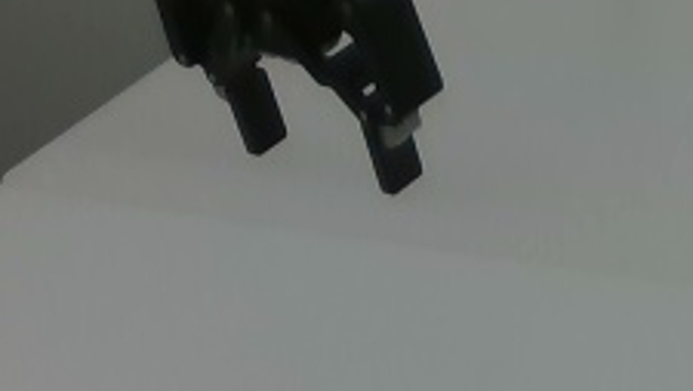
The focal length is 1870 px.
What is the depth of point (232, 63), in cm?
84.5
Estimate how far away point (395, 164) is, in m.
0.817
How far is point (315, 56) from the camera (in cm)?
78.9
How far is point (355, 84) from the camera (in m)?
0.793
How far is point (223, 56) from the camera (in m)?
0.835
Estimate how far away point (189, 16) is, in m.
0.851
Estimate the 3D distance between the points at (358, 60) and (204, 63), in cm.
10.6
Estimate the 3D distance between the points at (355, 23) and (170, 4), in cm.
12.6
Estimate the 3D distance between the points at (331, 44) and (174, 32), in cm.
9.6
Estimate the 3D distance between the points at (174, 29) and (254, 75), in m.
0.042
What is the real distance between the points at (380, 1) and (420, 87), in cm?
4.2
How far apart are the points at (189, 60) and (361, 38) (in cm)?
13.2
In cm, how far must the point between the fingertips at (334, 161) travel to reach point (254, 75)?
5.7
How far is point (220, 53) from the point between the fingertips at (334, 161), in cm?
7.1
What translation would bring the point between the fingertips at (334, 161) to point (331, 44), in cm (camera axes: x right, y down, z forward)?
0.5, -4.4, -5.5
